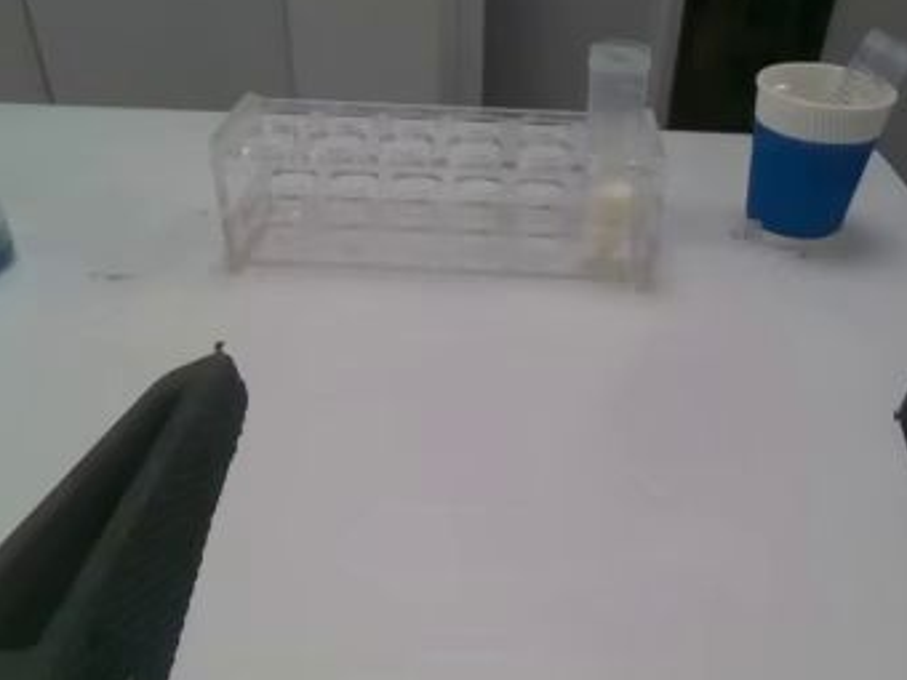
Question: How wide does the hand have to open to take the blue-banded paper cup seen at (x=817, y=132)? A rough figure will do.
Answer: Approx. 6 cm

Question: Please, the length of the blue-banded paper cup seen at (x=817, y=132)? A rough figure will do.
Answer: Approx. 10 cm

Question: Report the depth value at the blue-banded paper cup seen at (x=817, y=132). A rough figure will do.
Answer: Approx. 47 cm

